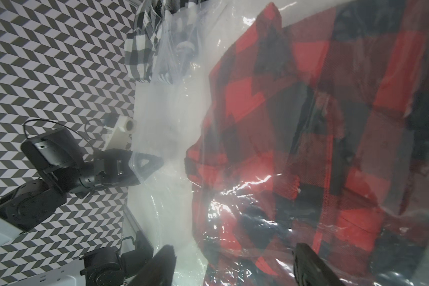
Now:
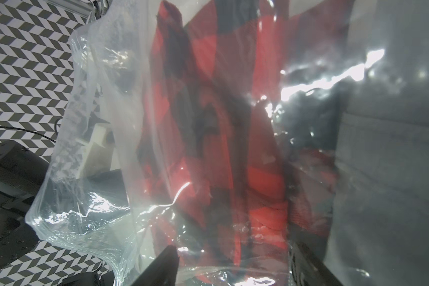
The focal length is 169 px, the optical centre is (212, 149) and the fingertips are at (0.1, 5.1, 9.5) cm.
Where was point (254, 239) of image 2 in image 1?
[338, 238]
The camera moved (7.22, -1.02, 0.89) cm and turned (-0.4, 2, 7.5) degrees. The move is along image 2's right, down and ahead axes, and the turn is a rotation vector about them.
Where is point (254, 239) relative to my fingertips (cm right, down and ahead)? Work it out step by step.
Match in image 1: (338, 238)
Lens distortion: small
Corrected for the turn = (338, 238) rotated by (0.4, -2, -7.5) degrees = (339, 218)
Shift in x = 339 − 254 = 85 px
Pixels from centre = 339 − 212 = 127 px
Depth = (focal length × move right − pixels from centre × move ahead) / shift = (169 × 7.22 − 127 × 0.89) / 85 = (1220.18 − 113.03) / 85 = 1107.15 / 85 = 13.0 cm
Right of the camera ≈ 3.2 cm
Down from the camera ≈ 6.5 cm
From the fingertips = (right, down, depth) − fingertips = (3.2, 6.5, 13.0) − (0.1, 5.1, 9.5) = (3.1, 1.4, 3.5) cm
Is that point where the fingertips would close? no
